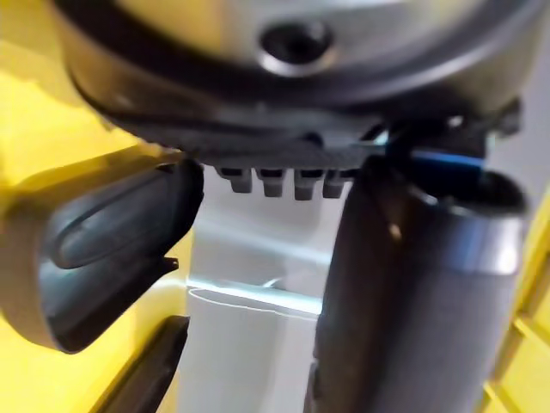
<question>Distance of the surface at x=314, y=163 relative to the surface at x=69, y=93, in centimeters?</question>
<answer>Close to 12.6 cm.</answer>
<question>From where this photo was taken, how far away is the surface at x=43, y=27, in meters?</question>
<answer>Its depth is about 0.090 m.</answer>
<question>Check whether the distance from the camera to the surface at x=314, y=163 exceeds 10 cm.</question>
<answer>no</answer>
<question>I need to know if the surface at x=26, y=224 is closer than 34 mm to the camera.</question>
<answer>no</answer>
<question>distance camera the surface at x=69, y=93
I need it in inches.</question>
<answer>4.6 in or so.</answer>
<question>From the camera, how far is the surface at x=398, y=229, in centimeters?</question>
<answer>Maybe 4.2 cm.</answer>
